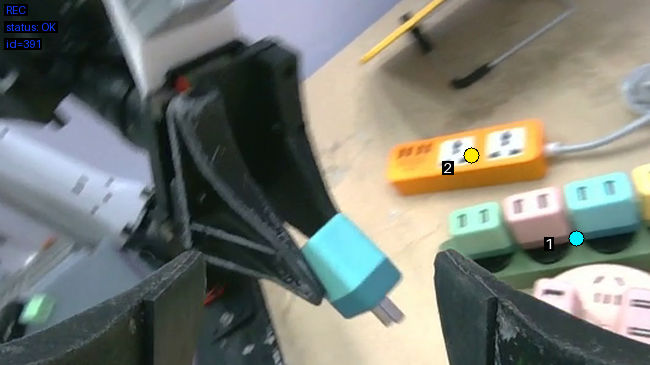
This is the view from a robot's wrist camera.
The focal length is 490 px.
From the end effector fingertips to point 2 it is 36.6 centimetres.
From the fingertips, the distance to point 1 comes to 30.4 centimetres.
